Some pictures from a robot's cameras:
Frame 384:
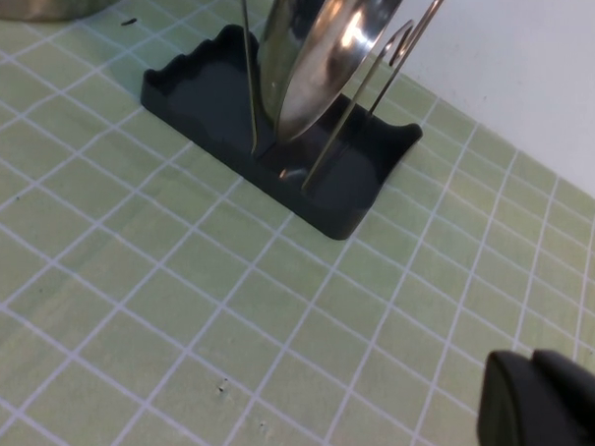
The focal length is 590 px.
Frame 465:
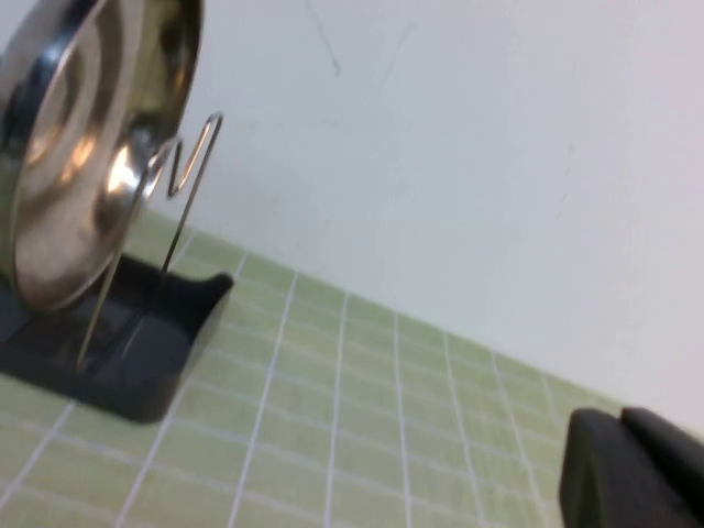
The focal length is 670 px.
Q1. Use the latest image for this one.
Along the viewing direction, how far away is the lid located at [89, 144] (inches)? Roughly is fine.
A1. 16in or so.

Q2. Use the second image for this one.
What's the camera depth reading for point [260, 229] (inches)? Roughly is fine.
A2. Point [260, 229] sits about 23in away.

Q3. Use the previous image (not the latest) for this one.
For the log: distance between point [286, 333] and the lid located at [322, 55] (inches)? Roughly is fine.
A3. Roughly 9in in a straight line.

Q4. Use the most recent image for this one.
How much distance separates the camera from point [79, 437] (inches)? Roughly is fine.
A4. The depth is 13in.

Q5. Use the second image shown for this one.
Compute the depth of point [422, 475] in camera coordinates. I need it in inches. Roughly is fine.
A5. Its depth is about 17in.

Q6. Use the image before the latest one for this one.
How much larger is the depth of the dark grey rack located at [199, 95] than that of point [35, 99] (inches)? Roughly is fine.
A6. 3in behind.

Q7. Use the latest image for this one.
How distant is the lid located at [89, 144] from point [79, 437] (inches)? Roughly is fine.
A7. I'd say 7in.

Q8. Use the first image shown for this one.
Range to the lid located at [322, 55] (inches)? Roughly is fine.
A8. Estimated at 19in.

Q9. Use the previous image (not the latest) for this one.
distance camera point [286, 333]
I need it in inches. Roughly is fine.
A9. It's about 15in away.

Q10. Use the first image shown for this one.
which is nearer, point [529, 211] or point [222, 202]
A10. That would be point [222, 202].

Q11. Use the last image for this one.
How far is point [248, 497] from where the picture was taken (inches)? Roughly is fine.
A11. The camera is 14in from point [248, 497].

